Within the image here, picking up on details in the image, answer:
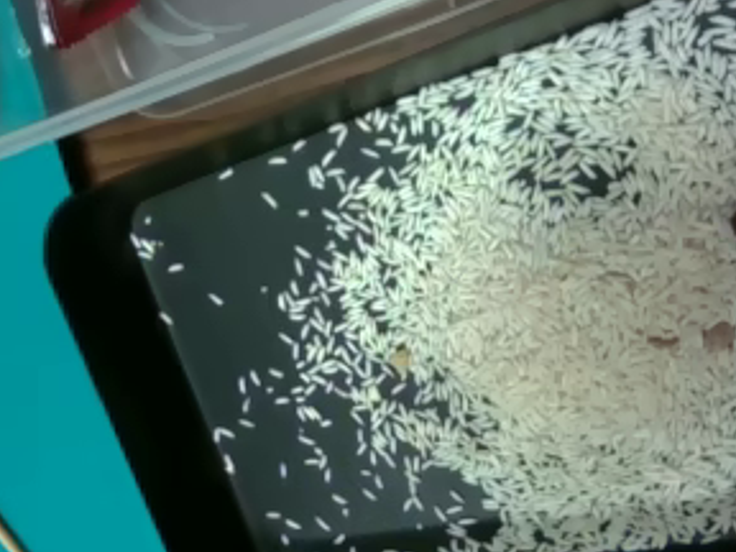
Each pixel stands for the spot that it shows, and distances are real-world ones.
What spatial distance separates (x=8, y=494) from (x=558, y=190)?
0.927ft

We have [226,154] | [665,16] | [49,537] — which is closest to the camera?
[665,16]

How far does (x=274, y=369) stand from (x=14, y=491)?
16.0 centimetres

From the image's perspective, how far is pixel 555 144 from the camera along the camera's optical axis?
10.09 inches

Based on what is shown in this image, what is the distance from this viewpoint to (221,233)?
0.298 meters

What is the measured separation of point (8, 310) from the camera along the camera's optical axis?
339 millimetres

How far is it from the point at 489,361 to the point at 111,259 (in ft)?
0.462

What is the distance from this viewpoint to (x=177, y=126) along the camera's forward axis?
29.2 centimetres

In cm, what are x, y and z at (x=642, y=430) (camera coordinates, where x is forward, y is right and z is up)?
(27.3, 8.6, -4.9)

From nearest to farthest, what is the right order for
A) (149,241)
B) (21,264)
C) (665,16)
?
(665,16), (149,241), (21,264)

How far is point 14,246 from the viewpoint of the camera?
328 millimetres

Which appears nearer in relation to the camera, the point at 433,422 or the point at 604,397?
the point at 604,397

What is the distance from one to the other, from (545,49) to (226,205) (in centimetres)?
11.6

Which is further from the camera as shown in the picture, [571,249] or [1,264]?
[1,264]

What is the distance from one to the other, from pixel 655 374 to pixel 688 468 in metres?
0.034

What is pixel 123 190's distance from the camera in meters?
0.289

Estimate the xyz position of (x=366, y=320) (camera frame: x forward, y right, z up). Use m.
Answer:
(0.290, -0.001, -0.016)

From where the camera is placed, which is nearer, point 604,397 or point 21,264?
point 604,397

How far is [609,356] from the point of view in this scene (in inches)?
10.58

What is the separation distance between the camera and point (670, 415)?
0.882 feet

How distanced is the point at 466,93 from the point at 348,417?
0.396ft

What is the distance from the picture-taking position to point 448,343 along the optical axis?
0.284 metres

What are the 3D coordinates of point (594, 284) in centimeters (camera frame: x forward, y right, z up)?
(26.4, 6.8, -0.3)
